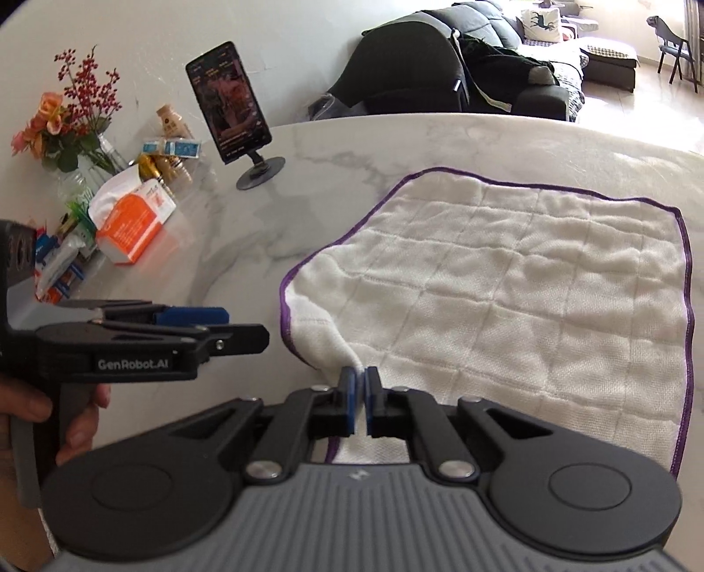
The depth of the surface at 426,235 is 258 millimeters.
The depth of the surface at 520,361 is 166 millimeters.
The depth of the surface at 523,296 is 194 millimeters.
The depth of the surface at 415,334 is 204 millimeters.
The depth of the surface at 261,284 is 284 millimeters.
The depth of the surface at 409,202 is 292 millimeters.
